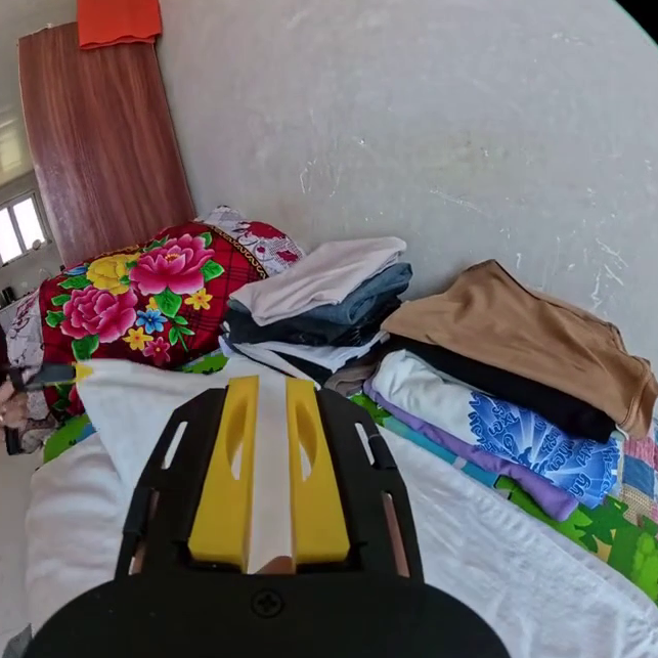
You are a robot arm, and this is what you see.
As seen in the photo, which lies farther from the camera: the point at (199, 341) or the point at (188, 140)?
Answer: the point at (188, 140)
How far does the camera sit from the point at (238, 201) (inches)?
Answer: 51.4 in
What is the depth separation between the point at (48, 537) and the point at (194, 162), the farther of the two (inches)?
Answer: 44.0 in
Is the point at (173, 230) nearer than 67 in to the camera or not? Yes or no?
Answer: yes
For this image, determine the depth of the point at (294, 165). In inches, please.
Answer: 40.3 in
